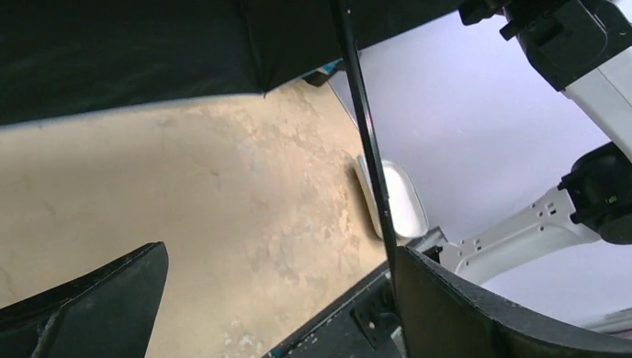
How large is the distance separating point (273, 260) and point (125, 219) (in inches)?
8.54

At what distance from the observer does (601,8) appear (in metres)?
0.26

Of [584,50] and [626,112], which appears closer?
[584,50]

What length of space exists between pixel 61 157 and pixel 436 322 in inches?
19.19

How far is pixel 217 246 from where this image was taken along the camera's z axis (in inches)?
21.07

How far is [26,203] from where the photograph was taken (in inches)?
15.98

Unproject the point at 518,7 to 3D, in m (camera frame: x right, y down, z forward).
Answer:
(0.136, -0.115, 0.273)

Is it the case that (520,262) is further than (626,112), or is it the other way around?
(520,262)

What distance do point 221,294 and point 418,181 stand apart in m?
0.58

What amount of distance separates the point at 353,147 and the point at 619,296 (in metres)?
0.57

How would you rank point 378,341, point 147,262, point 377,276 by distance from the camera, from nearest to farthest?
point 147,262 → point 378,341 → point 377,276

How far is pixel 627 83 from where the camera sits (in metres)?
0.31

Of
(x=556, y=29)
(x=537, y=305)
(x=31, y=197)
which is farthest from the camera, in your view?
(x=537, y=305)

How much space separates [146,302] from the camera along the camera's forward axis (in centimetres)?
12.4

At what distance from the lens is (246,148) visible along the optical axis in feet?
2.18

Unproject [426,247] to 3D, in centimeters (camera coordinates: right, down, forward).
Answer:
(24.0, 14.9, 87.2)

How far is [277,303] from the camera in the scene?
0.56 meters

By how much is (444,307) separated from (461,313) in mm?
10

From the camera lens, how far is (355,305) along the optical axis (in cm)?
64.0

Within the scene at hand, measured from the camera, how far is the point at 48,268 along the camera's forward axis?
390mm

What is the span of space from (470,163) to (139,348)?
82.9 cm

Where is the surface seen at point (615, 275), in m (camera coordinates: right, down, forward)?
(0.543, 0.176, 0.735)

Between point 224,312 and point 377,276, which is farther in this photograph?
point 377,276
